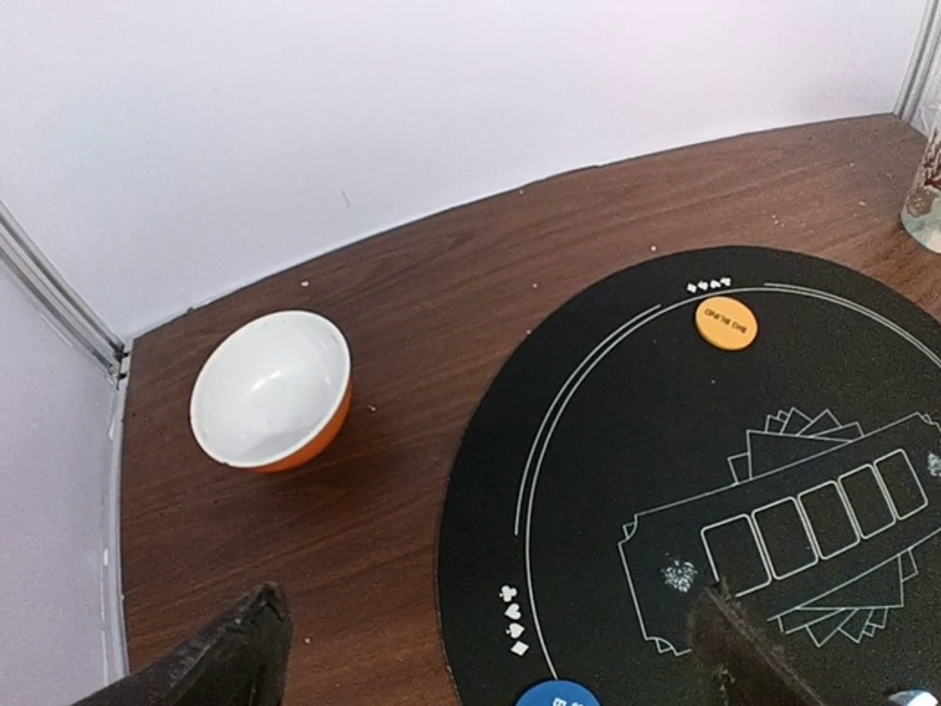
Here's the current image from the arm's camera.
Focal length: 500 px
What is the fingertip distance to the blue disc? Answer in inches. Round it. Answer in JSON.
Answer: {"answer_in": 7}
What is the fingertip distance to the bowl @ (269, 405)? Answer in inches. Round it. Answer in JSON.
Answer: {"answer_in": 11}
